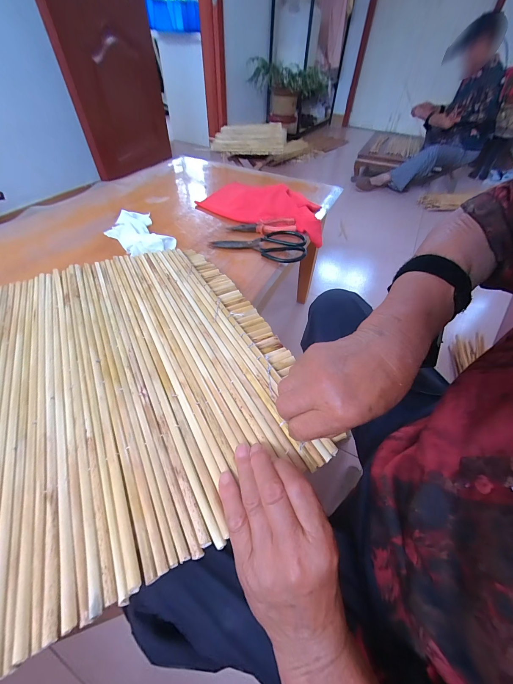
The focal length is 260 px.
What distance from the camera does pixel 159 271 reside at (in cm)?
44.0

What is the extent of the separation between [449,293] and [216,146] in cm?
160.3

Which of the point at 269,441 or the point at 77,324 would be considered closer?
the point at 269,441

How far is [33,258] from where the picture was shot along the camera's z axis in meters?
0.478

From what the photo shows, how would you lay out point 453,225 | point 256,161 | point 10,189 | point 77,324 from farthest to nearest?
point 256,161, point 10,189, point 77,324, point 453,225

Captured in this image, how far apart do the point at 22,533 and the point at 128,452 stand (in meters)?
0.086

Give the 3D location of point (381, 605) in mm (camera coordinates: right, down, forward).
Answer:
(115, 243, 241)

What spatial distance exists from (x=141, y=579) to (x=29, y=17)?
5.027ft

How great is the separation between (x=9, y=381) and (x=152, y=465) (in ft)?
0.651

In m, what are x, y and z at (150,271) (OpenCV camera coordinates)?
(-0.177, -0.119, 0.438)

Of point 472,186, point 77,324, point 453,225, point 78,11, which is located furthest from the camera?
point 472,186

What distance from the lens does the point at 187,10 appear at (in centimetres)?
170.9

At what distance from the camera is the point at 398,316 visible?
21.7 cm

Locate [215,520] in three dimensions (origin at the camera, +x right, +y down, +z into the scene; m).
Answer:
(-0.032, 0.140, 0.206)

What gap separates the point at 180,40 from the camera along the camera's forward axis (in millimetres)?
1644

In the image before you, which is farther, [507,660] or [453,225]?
[453,225]

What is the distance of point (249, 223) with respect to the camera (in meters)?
0.591

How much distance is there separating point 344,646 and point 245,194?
0.766m

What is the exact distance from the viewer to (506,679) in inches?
5.58

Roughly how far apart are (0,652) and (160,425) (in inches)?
6.21

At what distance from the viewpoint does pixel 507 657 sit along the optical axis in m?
0.142

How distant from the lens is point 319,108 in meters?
2.107

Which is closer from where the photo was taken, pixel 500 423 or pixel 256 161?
pixel 500 423
